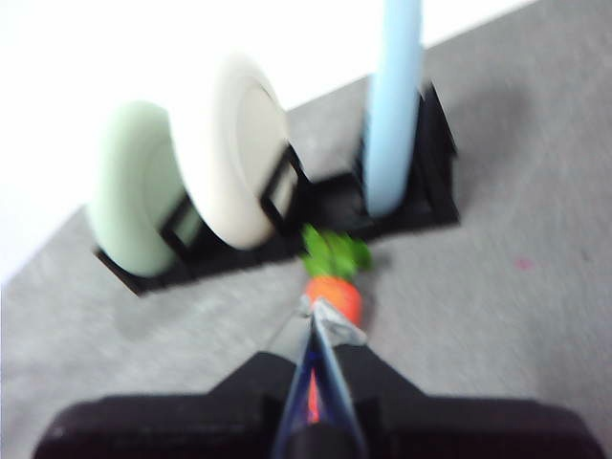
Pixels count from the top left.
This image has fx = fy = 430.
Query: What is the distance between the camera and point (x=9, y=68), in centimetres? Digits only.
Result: 86.8
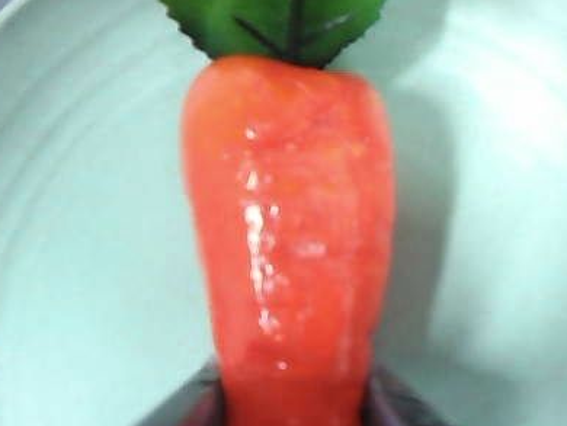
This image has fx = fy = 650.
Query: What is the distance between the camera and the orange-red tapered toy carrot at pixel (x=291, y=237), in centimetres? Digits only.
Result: 11.1
